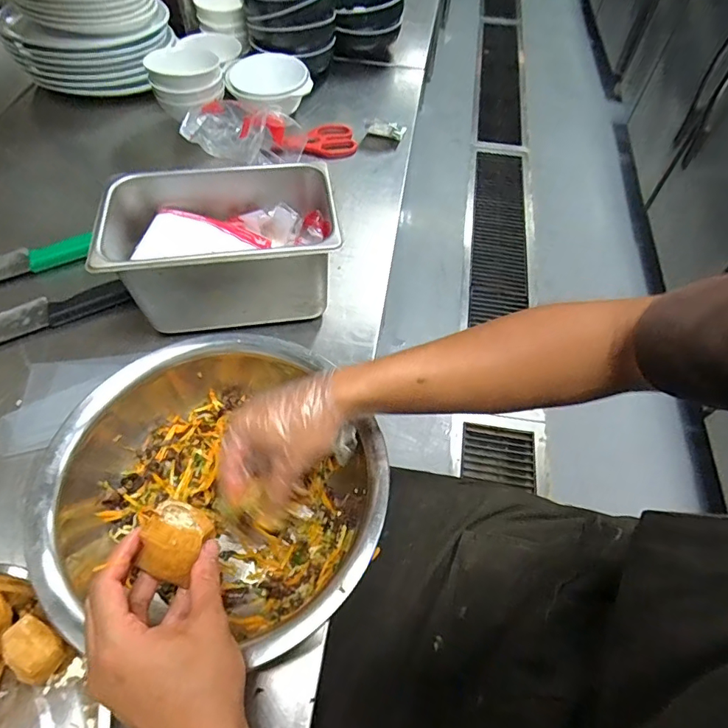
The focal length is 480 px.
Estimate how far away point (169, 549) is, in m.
0.324
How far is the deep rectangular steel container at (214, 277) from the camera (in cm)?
58.4
